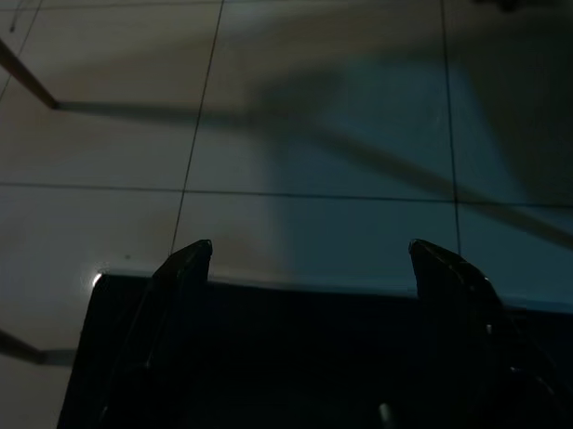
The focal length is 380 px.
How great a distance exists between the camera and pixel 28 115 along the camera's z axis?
2.687 feet

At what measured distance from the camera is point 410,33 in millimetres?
805

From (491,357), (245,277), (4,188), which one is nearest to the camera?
(491,357)

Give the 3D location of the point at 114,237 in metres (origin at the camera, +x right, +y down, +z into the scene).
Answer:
(-0.319, 0.043, 0.698)

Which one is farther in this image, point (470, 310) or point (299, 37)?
point (299, 37)

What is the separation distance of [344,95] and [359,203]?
25.6 cm

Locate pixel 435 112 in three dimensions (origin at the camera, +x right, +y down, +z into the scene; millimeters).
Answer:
(286, -196, 719)

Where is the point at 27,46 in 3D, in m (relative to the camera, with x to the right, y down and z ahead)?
(-0.603, -0.391, 0.877)

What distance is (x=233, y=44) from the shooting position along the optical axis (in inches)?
32.79

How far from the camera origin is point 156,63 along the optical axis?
834mm

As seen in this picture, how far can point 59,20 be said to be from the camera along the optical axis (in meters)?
0.900

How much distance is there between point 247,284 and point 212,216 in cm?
14.6

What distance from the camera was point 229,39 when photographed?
83.9cm

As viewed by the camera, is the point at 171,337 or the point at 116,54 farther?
the point at 116,54

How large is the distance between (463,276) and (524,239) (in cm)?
61.6

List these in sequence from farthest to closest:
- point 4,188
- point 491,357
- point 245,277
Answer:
1. point 4,188
2. point 245,277
3. point 491,357

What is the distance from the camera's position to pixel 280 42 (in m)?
0.826

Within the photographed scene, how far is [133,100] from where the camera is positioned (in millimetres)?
810

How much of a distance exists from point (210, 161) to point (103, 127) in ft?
0.859

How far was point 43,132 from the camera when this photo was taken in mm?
806

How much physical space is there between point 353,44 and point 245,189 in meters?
0.409

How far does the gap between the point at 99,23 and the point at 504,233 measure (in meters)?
0.974
